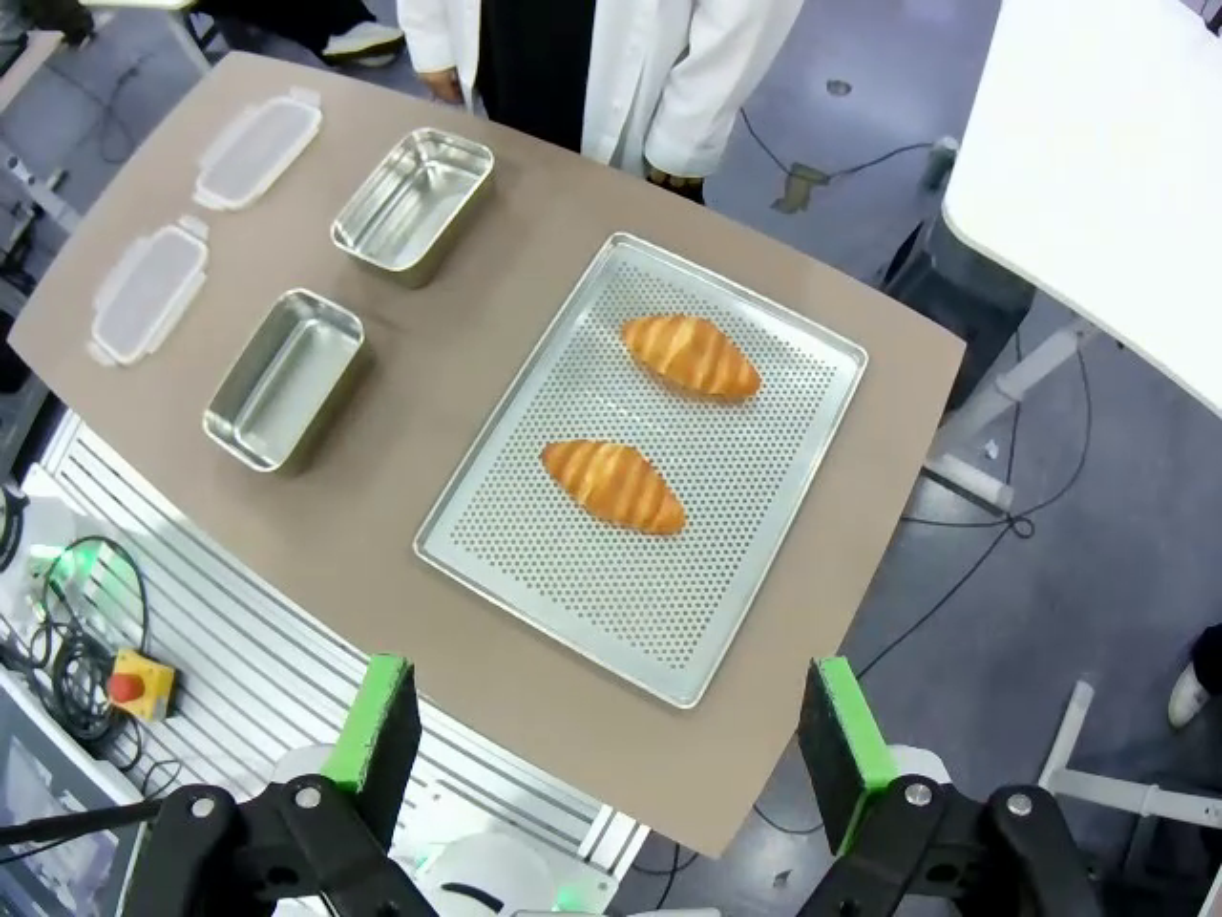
<question>how far is the golden croissant-shaped bread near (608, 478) from the camera along each axis (x forward, y right, z up)? give three numbers in centimeters.</question>
<answer>61.8, -0.5, -0.6</answer>
